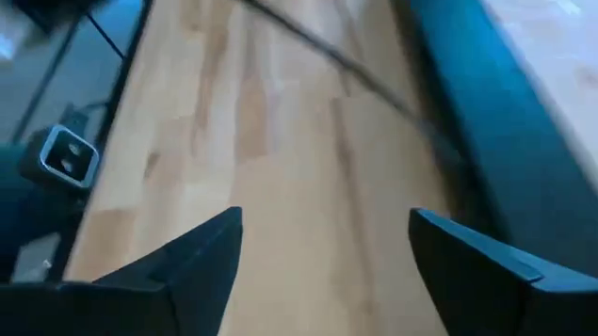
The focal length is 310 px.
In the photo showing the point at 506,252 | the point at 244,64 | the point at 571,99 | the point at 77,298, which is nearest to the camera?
the point at 77,298

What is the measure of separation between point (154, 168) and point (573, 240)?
0.297 m

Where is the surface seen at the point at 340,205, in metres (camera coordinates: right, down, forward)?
(0.029, 0.026, 0.214)

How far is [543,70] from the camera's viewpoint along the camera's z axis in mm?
237

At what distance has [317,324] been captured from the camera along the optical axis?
0.172 meters

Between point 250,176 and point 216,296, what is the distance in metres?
0.168

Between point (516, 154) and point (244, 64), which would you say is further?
point (244, 64)

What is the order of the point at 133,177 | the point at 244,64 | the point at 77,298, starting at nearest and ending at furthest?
the point at 77,298, the point at 133,177, the point at 244,64

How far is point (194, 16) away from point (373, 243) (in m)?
0.379

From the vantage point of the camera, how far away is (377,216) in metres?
0.203

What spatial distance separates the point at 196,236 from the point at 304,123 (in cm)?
19.6

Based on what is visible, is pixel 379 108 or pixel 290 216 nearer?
pixel 290 216

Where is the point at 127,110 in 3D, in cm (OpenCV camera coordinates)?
(-18.7, -6.3, 33.1)

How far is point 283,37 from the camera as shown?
1.107ft

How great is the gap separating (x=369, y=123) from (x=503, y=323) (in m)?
0.196

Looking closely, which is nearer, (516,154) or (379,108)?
(516,154)

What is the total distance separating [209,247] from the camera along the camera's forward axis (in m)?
0.074

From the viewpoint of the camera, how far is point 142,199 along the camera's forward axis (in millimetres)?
258

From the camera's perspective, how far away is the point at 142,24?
0.428 metres

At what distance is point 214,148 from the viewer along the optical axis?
27.1cm

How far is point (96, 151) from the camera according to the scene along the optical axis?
0.285 m

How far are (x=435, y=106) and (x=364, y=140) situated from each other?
0.208 ft

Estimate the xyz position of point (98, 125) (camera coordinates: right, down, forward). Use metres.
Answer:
(-0.217, -0.046, 0.329)
